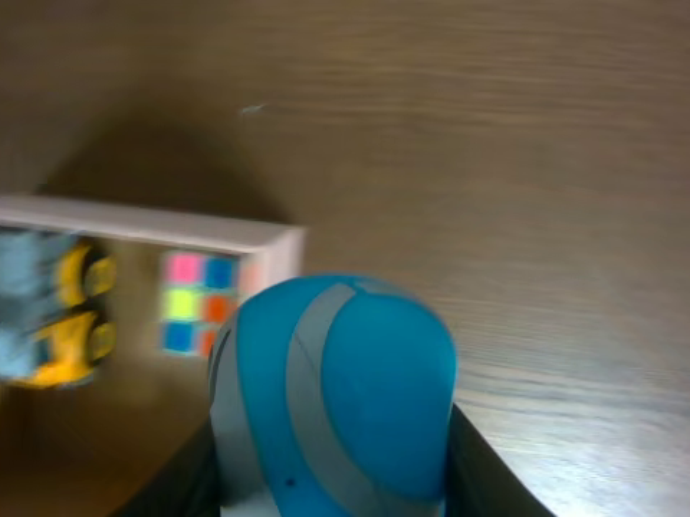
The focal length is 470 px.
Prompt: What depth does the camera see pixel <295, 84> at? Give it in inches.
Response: 10.9 in

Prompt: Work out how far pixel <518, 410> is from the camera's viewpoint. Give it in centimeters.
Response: 30.1 cm

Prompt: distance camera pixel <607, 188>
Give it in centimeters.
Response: 27.7 cm

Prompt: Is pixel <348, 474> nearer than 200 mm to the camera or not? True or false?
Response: true

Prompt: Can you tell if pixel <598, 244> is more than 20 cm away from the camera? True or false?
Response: true

